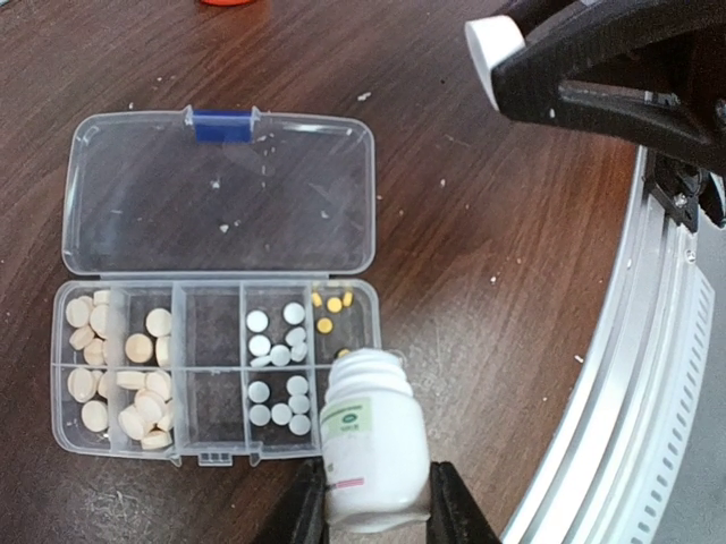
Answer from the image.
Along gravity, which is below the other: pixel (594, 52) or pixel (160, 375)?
pixel (160, 375)
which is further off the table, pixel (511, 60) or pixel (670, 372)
pixel (511, 60)
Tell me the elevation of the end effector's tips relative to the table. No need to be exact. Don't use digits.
five centimetres
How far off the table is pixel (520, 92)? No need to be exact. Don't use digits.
ten centimetres
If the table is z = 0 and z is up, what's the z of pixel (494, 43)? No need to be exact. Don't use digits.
ten centimetres
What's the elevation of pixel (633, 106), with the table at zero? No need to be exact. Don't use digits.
eleven centimetres
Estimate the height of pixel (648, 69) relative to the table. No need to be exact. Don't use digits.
eleven centimetres
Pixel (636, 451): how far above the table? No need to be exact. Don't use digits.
zero centimetres
